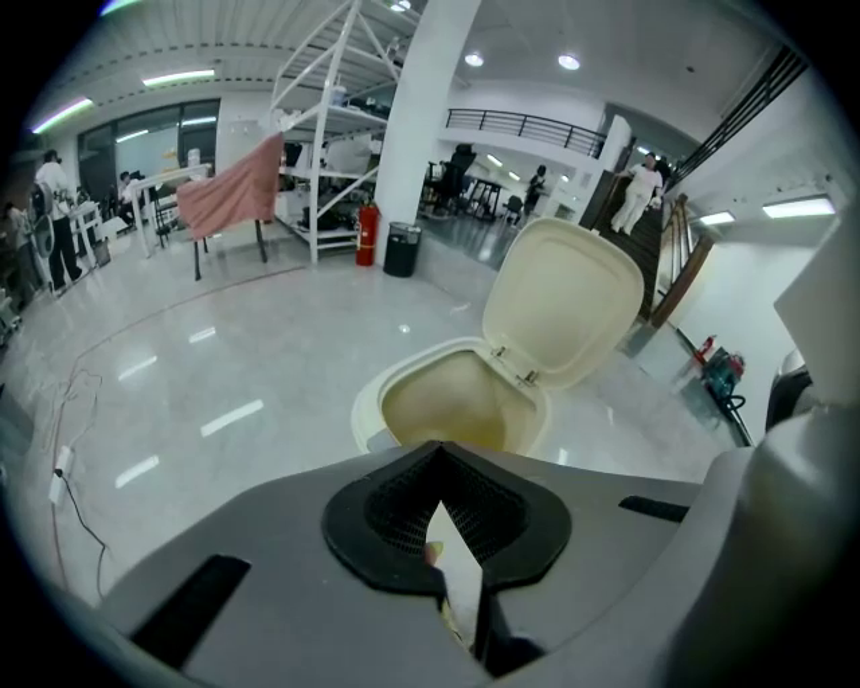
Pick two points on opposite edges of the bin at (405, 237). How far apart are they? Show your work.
True span ≈ 35.7 cm
Edges: (397, 276), (406, 223)
Apparent span = √((406 − 397)² + (276 − 223)²) = 54 px
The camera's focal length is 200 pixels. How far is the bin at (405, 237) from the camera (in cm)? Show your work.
Depth = focal length × true span ÷ apparent span = 200 × 35.7 ÷ 54 = 132.2 cm
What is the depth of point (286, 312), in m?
0.830
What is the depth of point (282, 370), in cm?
62.2
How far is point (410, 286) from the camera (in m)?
1.282
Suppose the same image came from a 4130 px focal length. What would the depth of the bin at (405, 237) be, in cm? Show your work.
Depth = focal length × true span ÷ apparent span = 4130 × 35.7 ÷ 54 = 2730.4 cm
